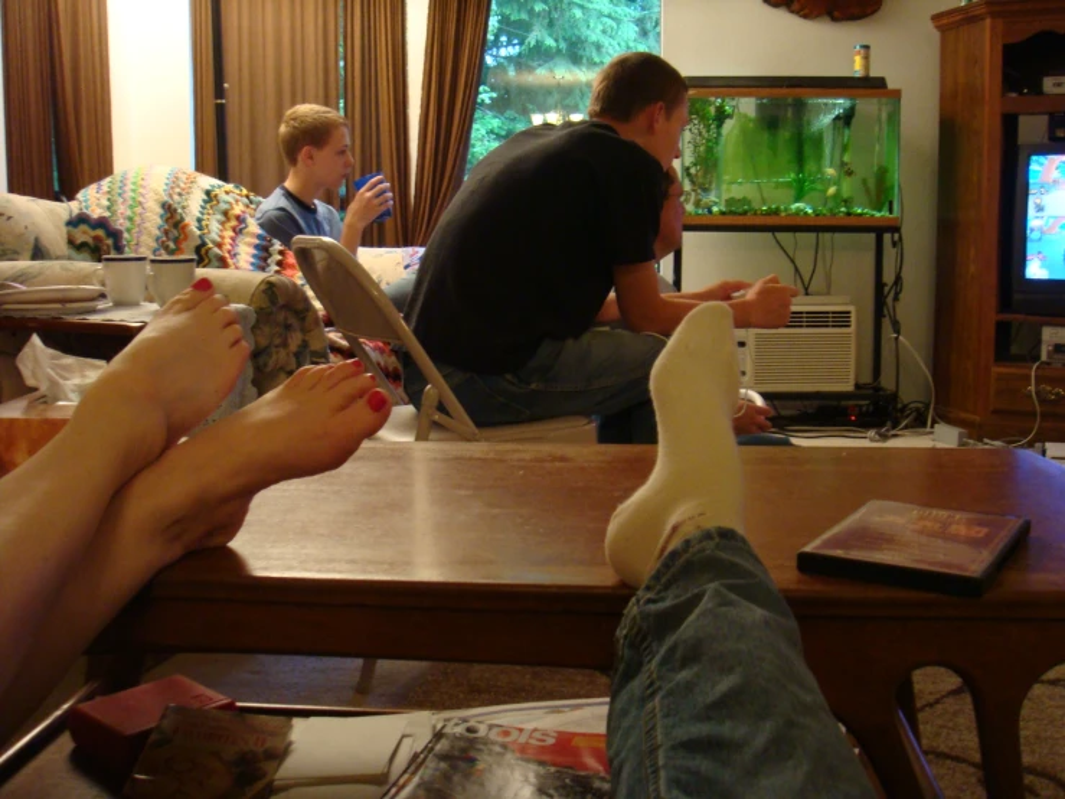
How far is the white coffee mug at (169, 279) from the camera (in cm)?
209.4
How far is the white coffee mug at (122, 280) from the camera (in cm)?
215.4
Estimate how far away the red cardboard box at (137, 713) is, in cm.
98.0
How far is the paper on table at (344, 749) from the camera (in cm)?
99.3
